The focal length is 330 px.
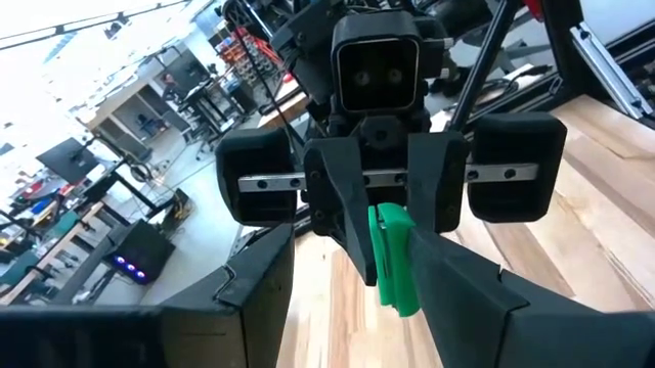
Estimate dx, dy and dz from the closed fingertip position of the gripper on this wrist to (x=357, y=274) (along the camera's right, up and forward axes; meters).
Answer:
(0.034, -0.118, 0.412)

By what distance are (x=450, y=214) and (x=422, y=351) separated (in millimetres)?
264

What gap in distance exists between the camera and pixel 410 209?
14.3cm

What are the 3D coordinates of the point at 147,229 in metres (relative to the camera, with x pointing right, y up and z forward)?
(-1.924, -0.448, 3.485)

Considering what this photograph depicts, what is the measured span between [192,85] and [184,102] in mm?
284

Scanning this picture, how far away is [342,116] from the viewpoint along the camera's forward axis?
0.202 metres

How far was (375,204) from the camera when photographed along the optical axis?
201mm

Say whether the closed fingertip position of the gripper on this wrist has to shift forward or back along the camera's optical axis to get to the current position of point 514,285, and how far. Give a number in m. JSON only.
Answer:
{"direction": "back", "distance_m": 0.043}

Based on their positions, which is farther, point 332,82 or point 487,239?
point 487,239

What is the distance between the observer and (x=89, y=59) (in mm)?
4212

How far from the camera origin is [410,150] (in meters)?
0.163

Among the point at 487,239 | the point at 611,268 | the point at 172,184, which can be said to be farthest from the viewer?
the point at 172,184

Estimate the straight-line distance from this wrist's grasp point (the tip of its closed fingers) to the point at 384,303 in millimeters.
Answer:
29

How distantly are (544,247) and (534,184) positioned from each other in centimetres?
24.3

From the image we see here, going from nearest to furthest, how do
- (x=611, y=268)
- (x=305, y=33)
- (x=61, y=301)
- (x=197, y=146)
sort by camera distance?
(x=305, y=33) → (x=611, y=268) → (x=61, y=301) → (x=197, y=146)

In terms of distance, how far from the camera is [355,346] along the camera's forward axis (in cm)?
43.0

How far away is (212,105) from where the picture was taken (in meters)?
5.066

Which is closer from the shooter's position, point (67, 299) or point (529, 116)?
point (529, 116)

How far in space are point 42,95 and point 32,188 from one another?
1179 millimetres

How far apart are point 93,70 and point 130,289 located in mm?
2890

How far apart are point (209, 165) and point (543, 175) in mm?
5244

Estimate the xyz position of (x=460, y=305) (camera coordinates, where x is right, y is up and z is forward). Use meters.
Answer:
(0.029, -0.027, 0.075)

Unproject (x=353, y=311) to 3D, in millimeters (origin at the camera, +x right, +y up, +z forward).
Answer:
(34, -178, 473)

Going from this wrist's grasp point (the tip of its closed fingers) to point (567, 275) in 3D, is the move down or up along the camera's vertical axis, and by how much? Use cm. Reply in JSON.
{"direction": "down", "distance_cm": 7.3}

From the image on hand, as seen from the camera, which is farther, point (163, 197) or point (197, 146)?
point (197, 146)

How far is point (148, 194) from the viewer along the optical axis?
14.806 ft

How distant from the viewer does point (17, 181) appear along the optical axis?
136.27 inches
